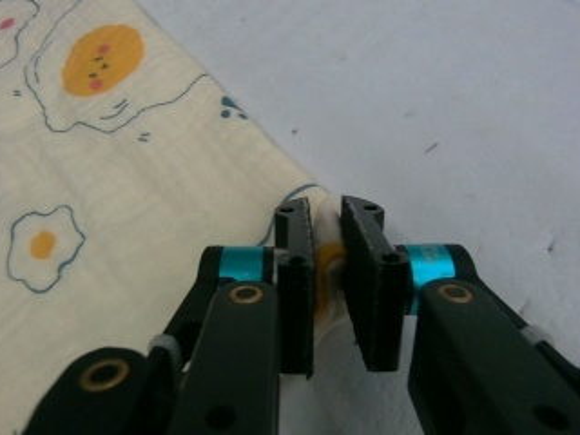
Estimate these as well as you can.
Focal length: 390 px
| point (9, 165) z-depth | 5.9 in |
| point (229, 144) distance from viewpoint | 5.3 in |
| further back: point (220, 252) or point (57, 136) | point (57, 136) |
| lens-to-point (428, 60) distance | 5.4 in |
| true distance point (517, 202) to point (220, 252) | 3.3 in |
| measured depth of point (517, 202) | 4.3 in |
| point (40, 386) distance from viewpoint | 4.3 in |
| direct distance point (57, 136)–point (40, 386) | 3.6 in |
